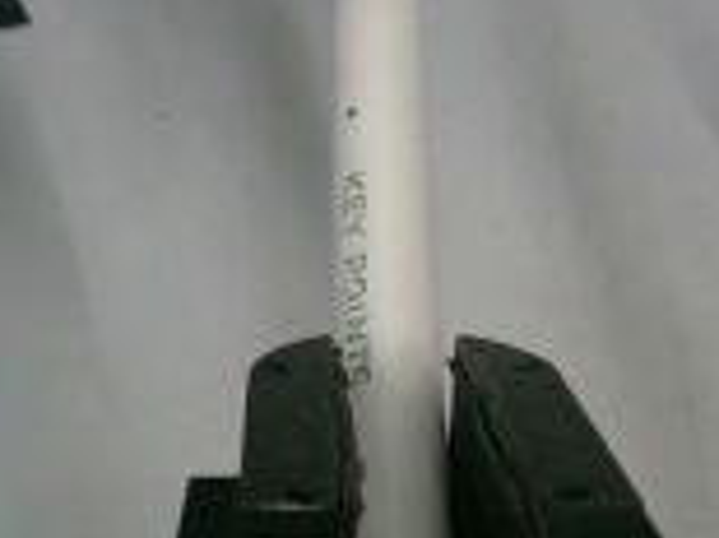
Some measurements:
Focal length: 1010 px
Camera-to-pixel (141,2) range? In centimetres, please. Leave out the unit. 22.4
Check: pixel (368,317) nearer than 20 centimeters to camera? yes
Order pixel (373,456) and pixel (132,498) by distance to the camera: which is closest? pixel (373,456)
